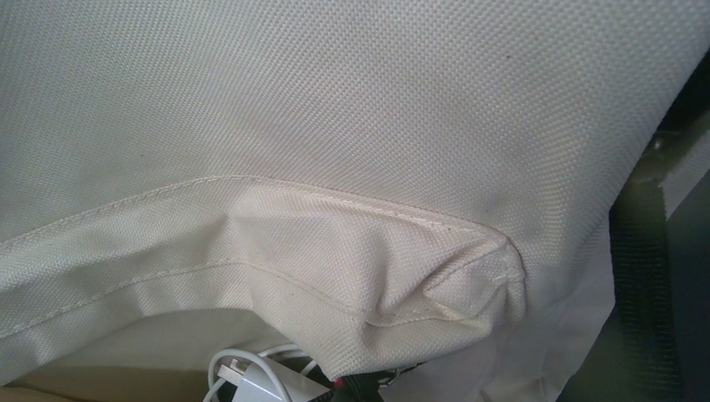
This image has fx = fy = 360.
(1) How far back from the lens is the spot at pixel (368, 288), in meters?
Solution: 0.102
